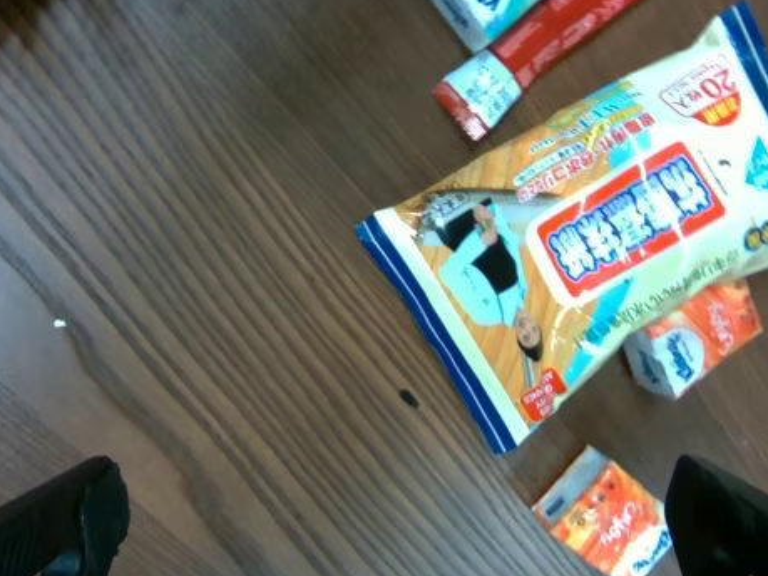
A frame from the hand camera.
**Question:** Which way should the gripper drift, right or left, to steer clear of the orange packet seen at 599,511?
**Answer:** left

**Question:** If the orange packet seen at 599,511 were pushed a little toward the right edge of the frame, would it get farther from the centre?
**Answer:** yes

